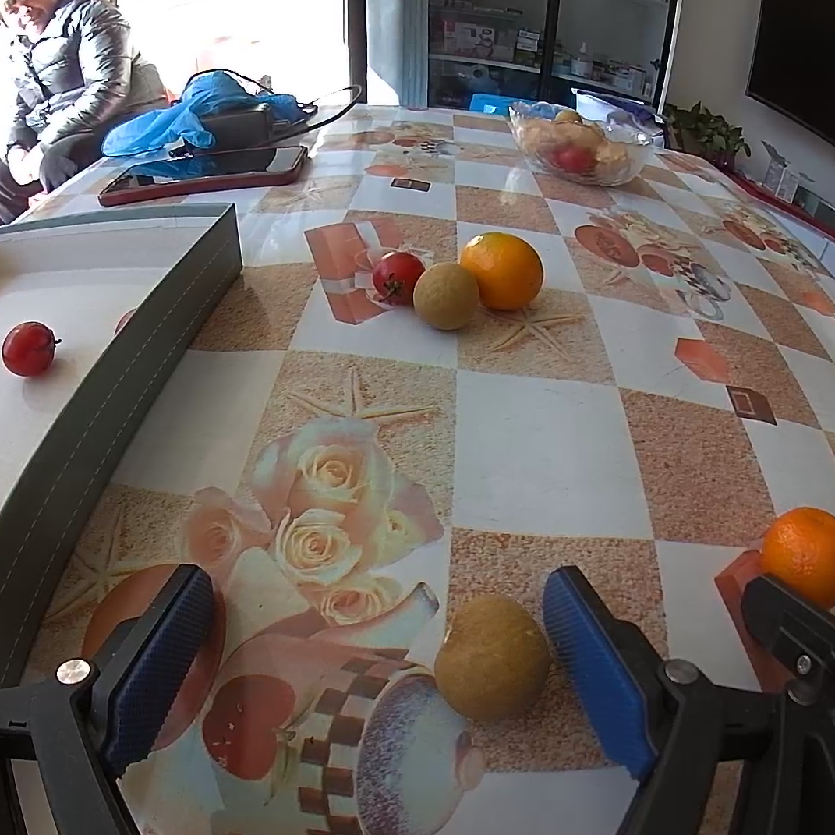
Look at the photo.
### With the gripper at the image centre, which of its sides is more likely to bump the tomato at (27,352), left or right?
Left.

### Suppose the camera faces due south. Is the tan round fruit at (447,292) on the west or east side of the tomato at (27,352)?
West.

